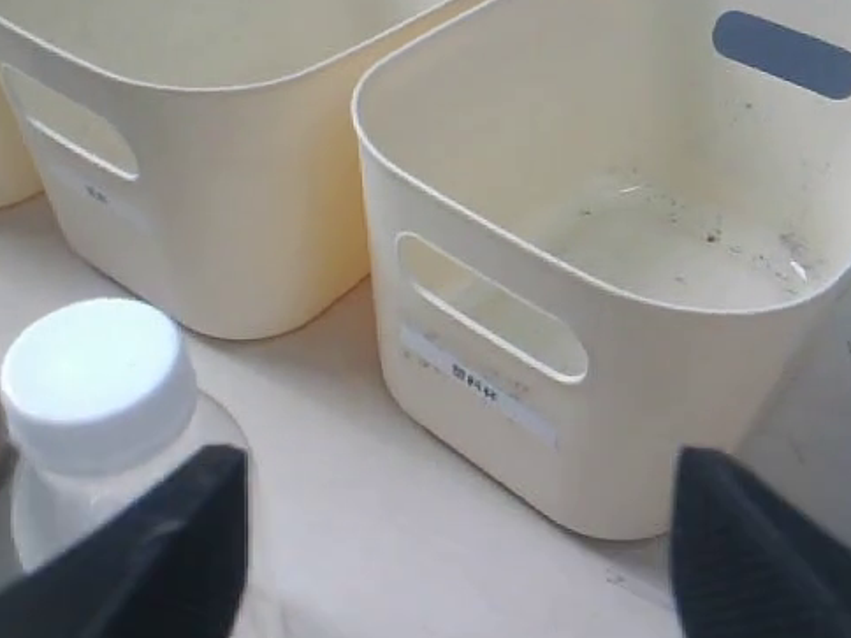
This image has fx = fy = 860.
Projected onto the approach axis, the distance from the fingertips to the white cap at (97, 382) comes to 0.068 meters.
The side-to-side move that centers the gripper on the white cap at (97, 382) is 0.079 meters left.
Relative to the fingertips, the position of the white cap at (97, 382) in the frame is higher.
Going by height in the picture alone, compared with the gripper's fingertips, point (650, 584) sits lower.
